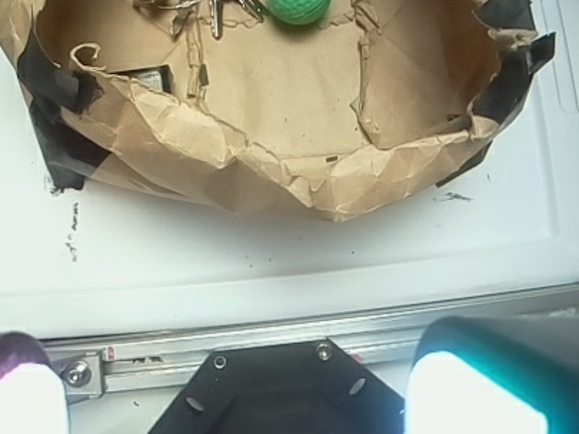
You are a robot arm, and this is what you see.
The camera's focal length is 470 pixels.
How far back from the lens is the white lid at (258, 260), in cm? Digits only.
28.5
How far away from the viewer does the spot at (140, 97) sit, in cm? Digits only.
17.6
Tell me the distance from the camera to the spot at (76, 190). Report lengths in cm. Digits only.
27.4
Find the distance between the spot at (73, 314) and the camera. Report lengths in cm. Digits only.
27.1
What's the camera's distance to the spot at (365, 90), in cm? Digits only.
29.9
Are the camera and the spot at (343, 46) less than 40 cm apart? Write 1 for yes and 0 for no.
1
